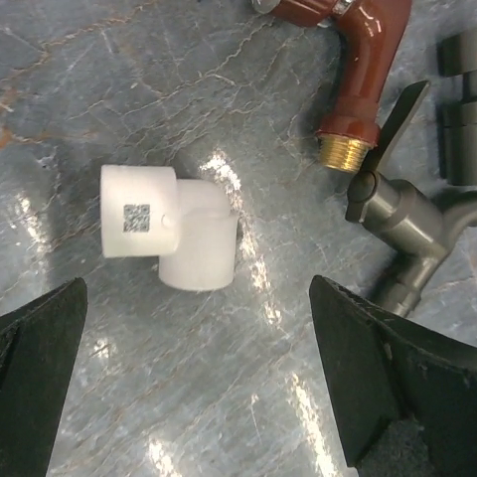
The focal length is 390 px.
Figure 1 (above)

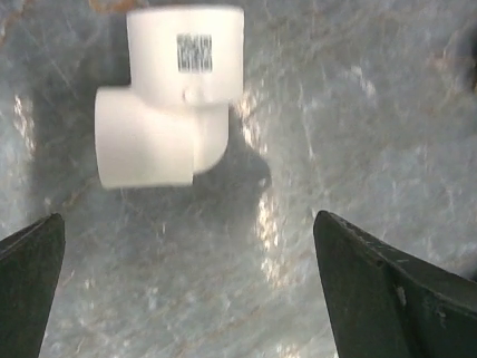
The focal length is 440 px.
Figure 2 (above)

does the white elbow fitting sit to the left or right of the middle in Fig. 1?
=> left
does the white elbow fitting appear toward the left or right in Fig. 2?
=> left
